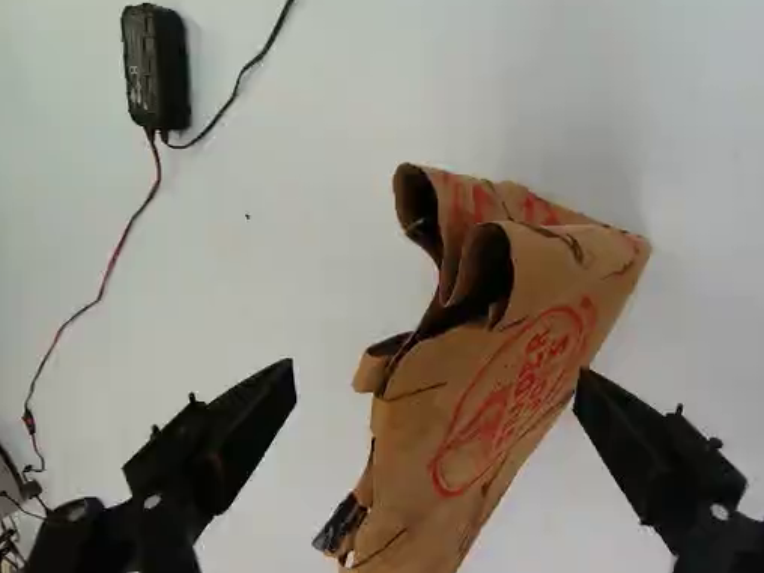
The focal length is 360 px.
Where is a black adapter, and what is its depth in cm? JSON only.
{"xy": [155, 36], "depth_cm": 53.5}
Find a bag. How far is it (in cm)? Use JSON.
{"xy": [469, 390], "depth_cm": 22.2}
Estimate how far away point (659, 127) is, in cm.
35.6
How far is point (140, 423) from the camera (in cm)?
91.5
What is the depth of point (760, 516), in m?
0.40
